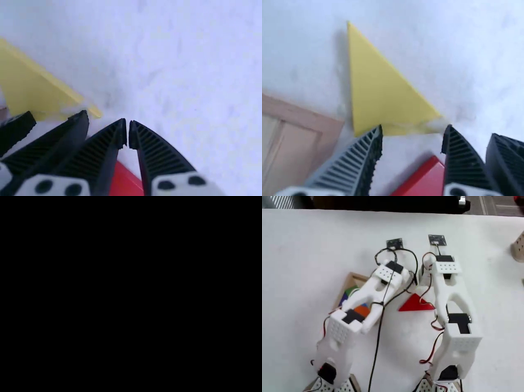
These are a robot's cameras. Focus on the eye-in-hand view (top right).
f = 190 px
Q: distance between the yellow triangle seen at (380,95) and the spot at pixel (425,181)? Measure in cm.

approximately 6.8 cm

What's the length of the vector from the spot at pixel (396,46) to the spot at pixel (450,46)? Measure in cm.

approximately 3.3 cm

Is the yellow triangle seen at (380,95) more distant from the camera than 20 cm?

no

Tell me the distance from the viewpoint to the spot at pixel (475,136). Measure in cm.

approximately 13.1 cm

Report the depth value at the spot at pixel (312,94). Measure in cm.

approximately 10.9 cm

